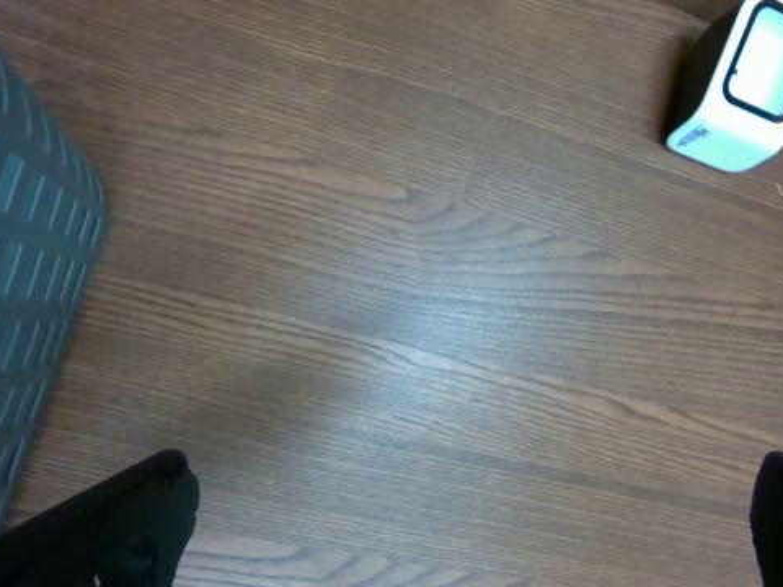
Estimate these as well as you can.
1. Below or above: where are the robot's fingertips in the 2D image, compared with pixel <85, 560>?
Above.
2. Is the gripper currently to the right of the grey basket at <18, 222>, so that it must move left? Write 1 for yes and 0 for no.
1
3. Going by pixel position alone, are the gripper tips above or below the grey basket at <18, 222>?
Below.
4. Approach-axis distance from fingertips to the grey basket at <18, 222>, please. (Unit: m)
0.155 m.
